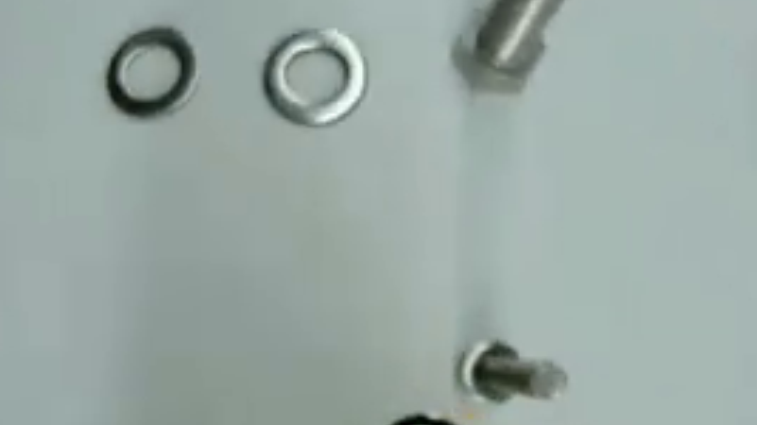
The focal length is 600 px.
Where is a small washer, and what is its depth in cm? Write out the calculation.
Location: (316, 41)
Opposite edges: (265, 77), (364, 77)
Span in pixels = 364 - 265 = 99 px
Actual span: about 3.5 cm
Depth = focal length * actual span / span in pixels = 600 * 3.5 / 99 = 21.2 cm
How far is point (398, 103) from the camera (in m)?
0.208
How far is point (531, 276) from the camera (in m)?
0.198
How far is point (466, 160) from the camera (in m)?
0.206
